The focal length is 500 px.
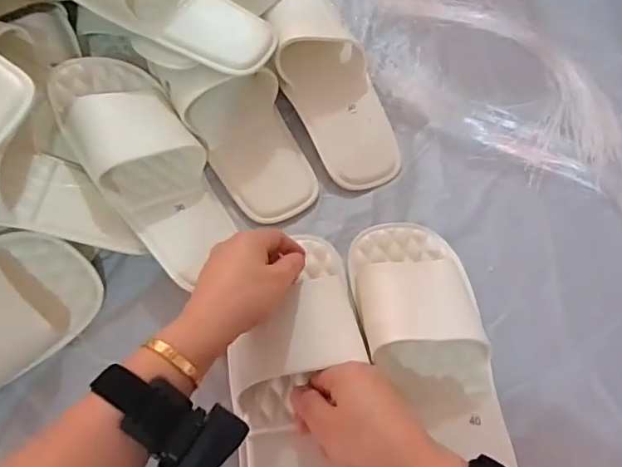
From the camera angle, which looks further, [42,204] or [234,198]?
[234,198]

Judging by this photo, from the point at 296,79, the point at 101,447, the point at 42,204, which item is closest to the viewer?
the point at 101,447

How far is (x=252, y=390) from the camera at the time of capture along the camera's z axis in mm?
442

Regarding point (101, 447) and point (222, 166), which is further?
point (222, 166)

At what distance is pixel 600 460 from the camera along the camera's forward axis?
0.44 metres

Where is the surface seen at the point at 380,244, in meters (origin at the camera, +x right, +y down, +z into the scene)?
(0.072, 0.010, 0.502)

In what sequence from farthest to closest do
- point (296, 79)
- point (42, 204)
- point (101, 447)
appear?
point (296, 79), point (42, 204), point (101, 447)

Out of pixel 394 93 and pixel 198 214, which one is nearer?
pixel 198 214

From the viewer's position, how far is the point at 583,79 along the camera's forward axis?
23.69 inches

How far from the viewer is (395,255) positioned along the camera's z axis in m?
0.50

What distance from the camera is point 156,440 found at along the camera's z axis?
0.33 metres

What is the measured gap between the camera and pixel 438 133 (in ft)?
1.87

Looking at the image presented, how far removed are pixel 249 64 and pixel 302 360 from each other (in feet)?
0.96

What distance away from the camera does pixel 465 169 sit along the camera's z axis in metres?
0.55

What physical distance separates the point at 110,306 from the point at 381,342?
250 millimetres

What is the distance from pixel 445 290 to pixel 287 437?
187mm

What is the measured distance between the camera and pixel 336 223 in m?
0.52

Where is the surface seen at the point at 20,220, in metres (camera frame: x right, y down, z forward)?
(-0.234, -0.013, 0.420)

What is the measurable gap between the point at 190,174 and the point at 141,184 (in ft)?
0.16

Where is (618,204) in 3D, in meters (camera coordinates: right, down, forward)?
(0.345, -0.033, 0.536)

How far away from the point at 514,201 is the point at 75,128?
0.45 m

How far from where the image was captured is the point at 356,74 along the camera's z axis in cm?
57.2

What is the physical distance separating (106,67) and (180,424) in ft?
1.21
